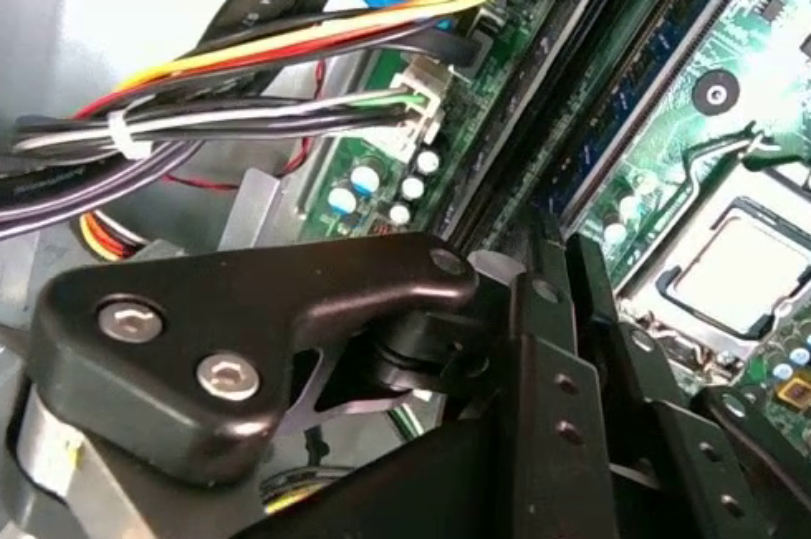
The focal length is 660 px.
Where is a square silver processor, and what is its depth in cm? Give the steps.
Location: (758, 242)
Edges: (676, 330), (805, 188)
Apparent size = sqrt((805 - 676)^2 + (330 - 188)^2) = 192 px
Physical size ≈ 5.5 cm
Distance = focal length * physical size / apparent size = 660 * 5.5 / 192 = 18.9 cm
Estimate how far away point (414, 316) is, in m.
0.108
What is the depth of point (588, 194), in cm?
18.2
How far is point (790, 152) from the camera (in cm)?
17.7
